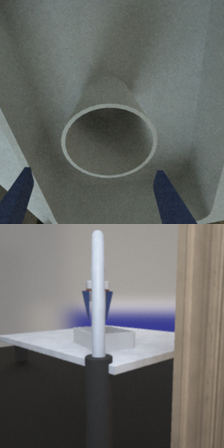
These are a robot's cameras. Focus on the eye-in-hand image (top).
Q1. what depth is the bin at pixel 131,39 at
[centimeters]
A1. 19.1 cm

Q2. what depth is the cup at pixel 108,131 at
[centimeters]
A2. 21.0 cm

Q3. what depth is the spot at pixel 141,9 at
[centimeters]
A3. 17.9 cm

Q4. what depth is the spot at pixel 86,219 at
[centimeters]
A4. 24.5 cm

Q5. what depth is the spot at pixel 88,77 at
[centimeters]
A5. 20.7 cm

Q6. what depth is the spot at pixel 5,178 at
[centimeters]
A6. 28.2 cm

